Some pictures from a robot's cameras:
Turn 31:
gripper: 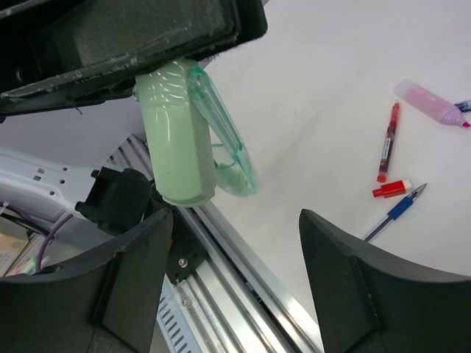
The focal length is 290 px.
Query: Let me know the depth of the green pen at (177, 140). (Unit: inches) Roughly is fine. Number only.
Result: 4
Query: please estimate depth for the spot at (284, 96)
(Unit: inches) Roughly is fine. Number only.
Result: 19
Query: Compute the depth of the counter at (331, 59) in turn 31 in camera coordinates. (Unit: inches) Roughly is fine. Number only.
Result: 19
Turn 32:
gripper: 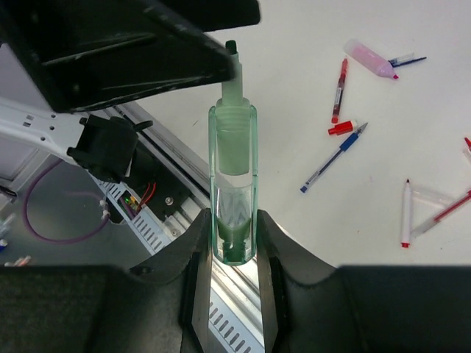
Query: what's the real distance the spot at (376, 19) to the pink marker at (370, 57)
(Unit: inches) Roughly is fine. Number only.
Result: 3
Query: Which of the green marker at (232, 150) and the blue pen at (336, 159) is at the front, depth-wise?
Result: green marker
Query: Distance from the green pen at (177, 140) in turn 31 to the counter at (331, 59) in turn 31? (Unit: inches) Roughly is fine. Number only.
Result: 18
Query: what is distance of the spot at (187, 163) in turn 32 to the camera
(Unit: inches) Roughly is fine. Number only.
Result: 20
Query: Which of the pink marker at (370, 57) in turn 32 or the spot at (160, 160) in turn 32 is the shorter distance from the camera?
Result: pink marker at (370, 57) in turn 32
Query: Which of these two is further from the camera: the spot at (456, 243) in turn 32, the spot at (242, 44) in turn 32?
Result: spot at (242, 44) in turn 32
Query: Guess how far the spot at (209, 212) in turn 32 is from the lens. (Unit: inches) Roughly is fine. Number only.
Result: 6
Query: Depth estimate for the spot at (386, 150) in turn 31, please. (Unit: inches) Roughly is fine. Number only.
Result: 14
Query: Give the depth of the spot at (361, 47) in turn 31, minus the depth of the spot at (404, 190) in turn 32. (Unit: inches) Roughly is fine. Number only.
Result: 4
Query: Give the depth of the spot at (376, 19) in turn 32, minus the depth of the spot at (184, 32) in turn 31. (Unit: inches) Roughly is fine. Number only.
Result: 16
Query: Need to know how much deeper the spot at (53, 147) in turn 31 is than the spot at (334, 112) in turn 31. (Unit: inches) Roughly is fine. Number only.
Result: 7
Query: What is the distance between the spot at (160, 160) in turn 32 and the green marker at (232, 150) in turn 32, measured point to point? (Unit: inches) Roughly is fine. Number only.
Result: 16
